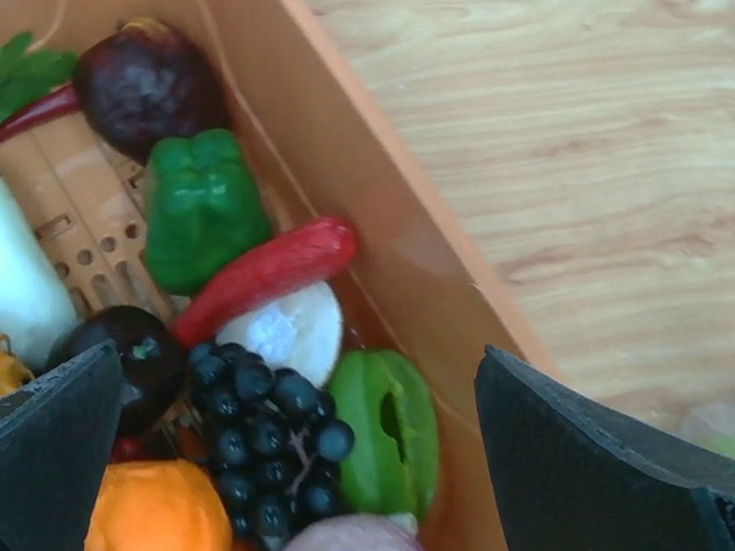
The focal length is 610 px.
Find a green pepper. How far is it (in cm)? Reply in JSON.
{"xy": [205, 212], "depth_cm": 28.3}
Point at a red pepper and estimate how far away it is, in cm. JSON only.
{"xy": [309, 254], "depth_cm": 27.7}
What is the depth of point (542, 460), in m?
0.108
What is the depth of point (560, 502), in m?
0.101
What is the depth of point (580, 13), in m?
0.441
